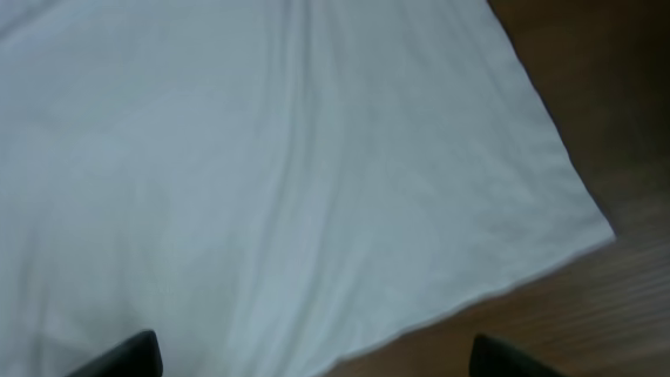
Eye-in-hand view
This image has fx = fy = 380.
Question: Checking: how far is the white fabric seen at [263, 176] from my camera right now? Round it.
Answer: Approximately 33 centimetres.

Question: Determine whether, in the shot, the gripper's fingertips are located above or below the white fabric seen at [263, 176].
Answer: Below.

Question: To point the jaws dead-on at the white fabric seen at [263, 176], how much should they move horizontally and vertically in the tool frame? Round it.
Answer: Left by 5 centimetres, down by 4 centimetres.

